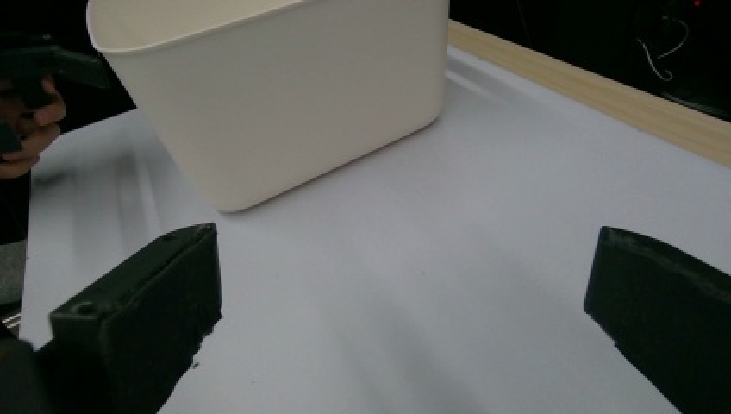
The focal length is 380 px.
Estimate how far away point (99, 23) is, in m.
0.28
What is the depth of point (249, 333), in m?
0.24
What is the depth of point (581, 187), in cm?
28.0
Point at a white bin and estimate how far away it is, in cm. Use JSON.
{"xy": [278, 85], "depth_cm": 25.4}
